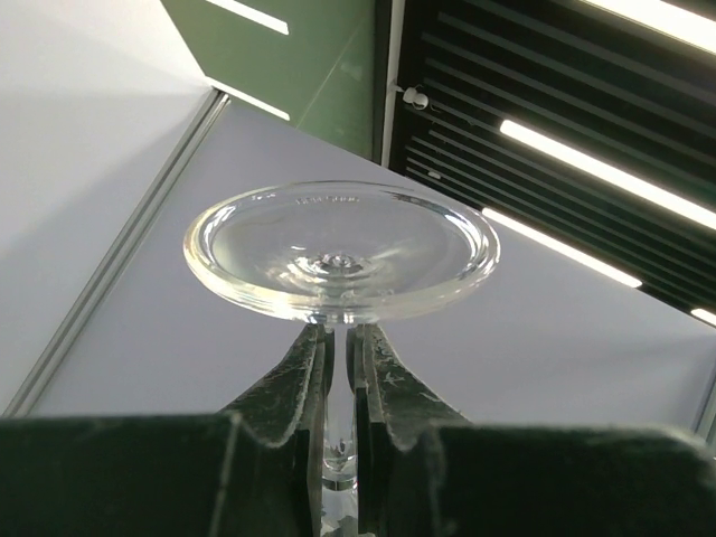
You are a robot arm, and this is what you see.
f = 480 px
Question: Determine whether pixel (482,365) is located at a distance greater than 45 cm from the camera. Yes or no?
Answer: Yes.

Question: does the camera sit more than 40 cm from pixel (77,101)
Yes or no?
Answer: Yes.

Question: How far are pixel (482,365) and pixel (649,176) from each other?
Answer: 199 cm.

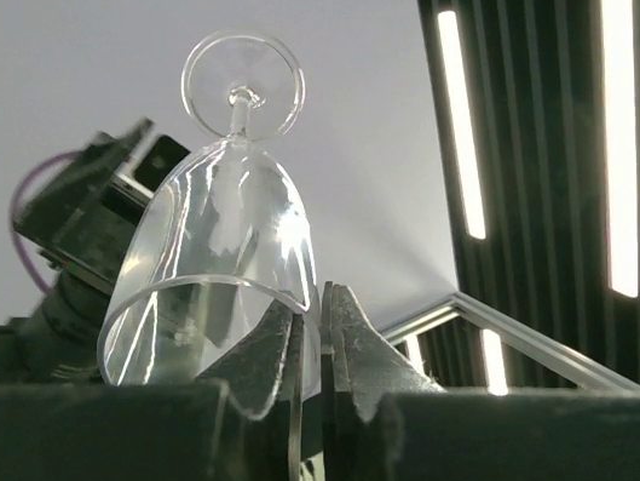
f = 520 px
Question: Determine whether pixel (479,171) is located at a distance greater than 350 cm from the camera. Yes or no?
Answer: No.

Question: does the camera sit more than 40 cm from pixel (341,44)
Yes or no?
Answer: Yes.

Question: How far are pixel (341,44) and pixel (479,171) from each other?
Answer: 212 cm.

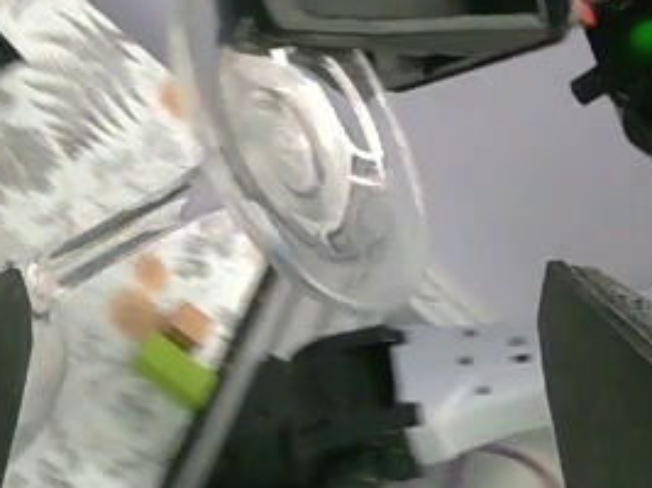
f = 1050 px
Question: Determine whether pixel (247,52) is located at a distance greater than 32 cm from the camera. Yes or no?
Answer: No.

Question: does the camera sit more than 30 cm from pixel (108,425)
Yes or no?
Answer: Yes.

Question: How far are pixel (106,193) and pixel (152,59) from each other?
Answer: 16 cm.

